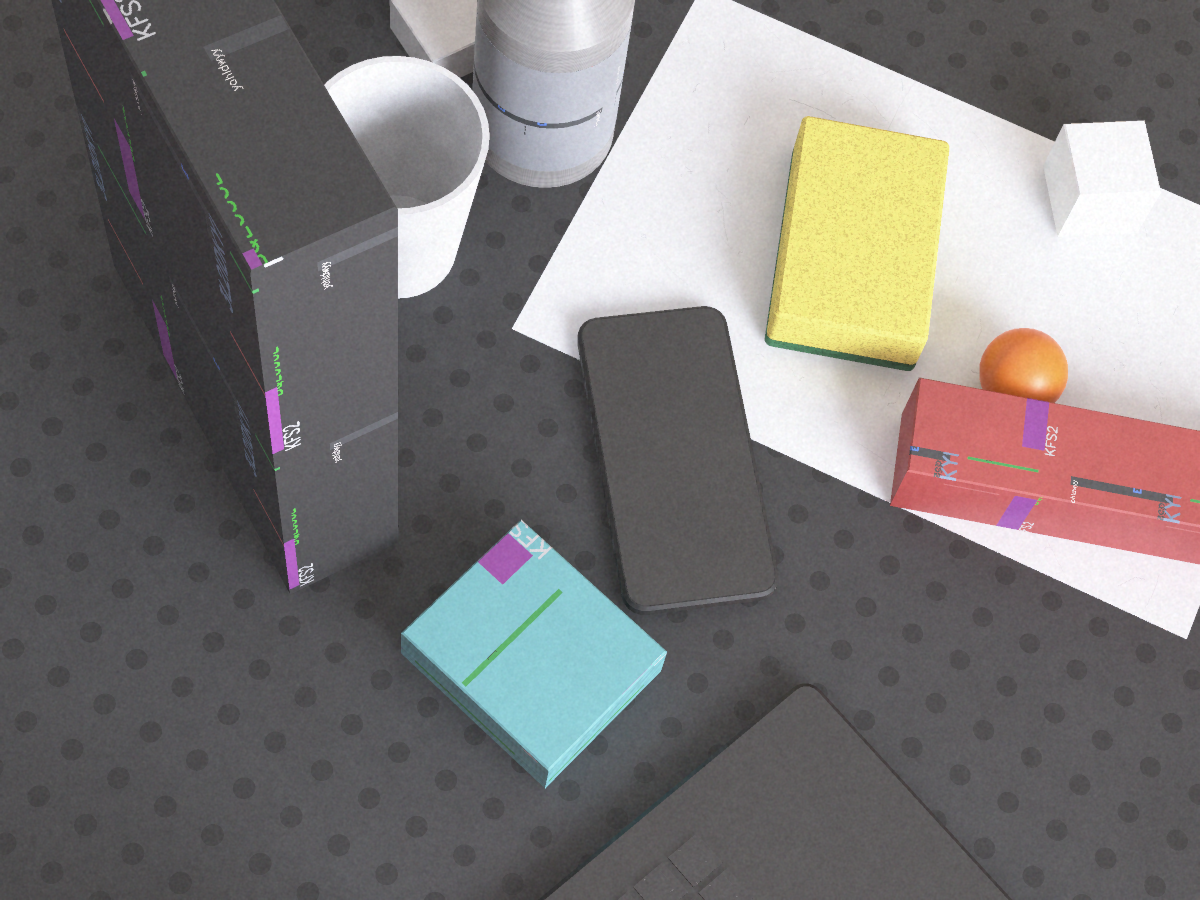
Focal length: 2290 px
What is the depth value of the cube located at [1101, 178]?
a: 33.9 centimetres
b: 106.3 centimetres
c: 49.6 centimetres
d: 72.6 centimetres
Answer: b: 106.3 centimetres
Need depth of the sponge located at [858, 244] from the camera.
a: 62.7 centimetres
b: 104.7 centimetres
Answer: b: 104.7 centimetres
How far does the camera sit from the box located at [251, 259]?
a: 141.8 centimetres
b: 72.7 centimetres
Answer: b: 72.7 centimetres
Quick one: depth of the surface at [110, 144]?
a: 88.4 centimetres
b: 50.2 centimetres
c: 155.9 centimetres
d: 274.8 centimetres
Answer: a: 88.4 centimetres
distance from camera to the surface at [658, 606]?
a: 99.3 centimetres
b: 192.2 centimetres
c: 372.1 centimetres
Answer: a: 99.3 centimetres
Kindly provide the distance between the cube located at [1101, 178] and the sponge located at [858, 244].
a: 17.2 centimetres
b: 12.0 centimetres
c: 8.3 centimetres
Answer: b: 12.0 centimetres
